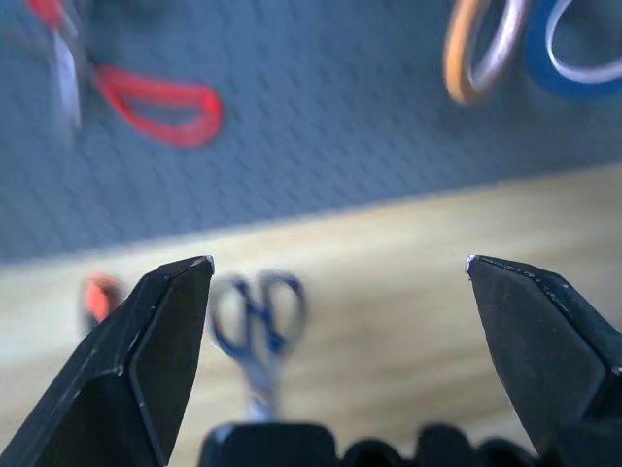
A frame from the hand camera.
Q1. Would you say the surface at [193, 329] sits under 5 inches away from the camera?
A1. yes

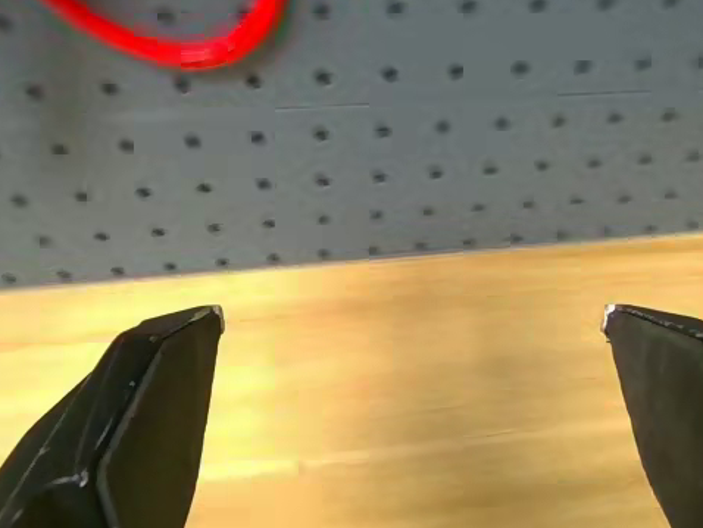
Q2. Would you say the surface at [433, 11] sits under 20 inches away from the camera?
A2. yes

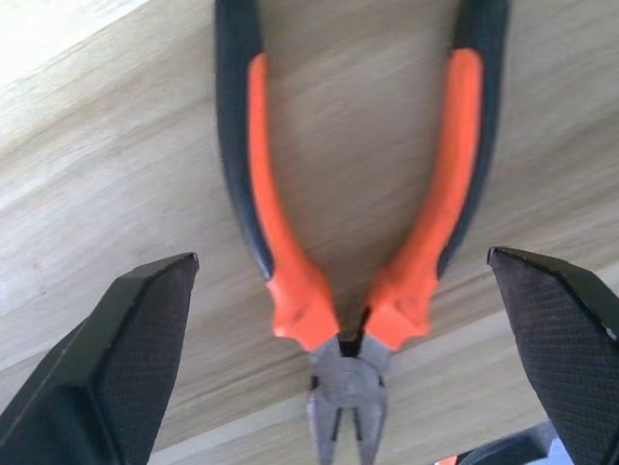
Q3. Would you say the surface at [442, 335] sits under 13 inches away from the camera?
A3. yes

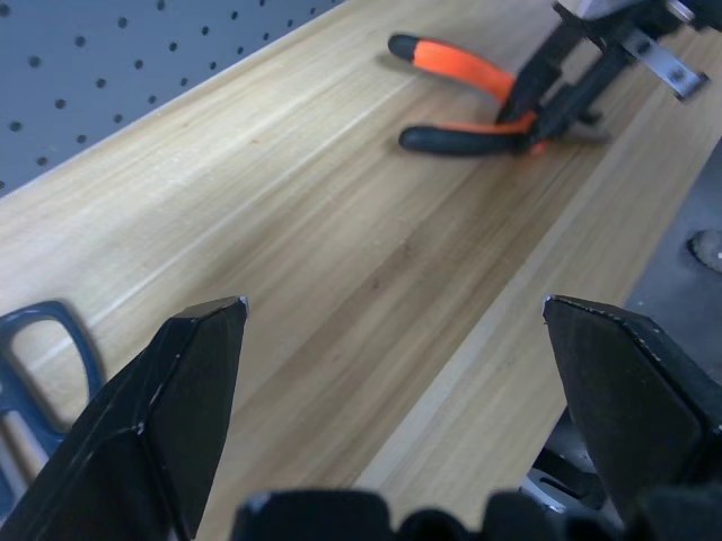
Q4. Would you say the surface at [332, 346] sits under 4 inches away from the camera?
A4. no

